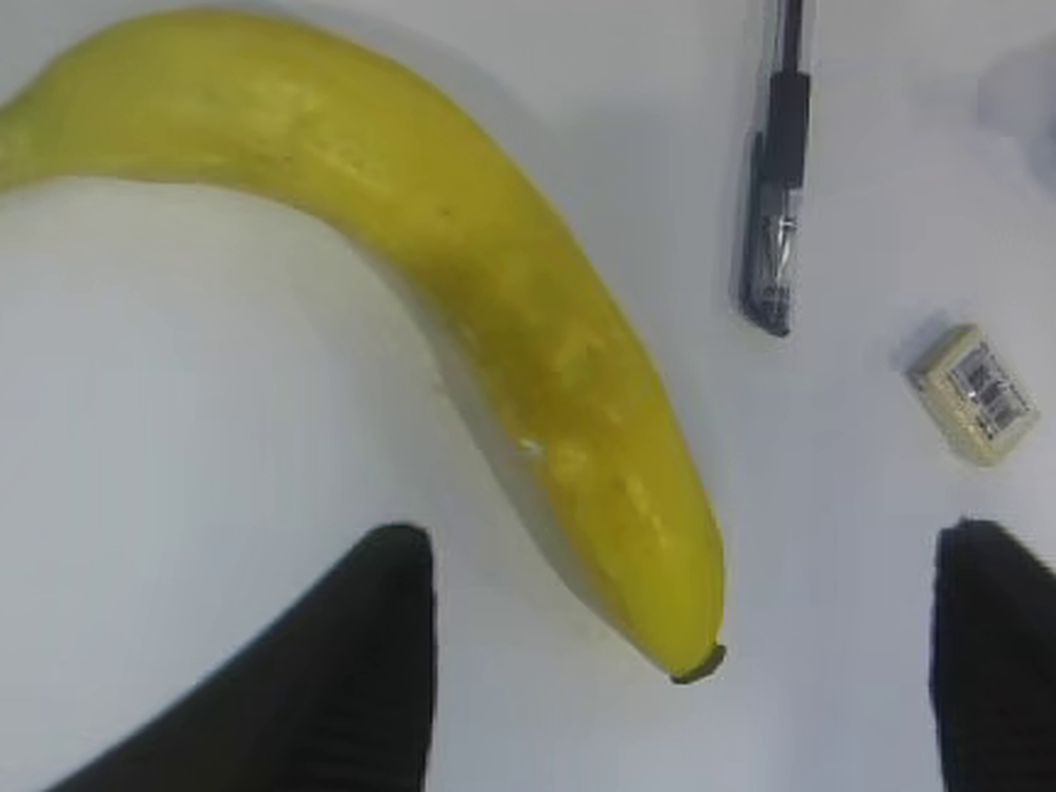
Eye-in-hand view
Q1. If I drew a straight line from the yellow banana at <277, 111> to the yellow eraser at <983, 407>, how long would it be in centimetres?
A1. 19.1 centimeters

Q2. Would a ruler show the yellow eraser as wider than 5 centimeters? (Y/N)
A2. N

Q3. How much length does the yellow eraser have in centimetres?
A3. 3.4 centimeters

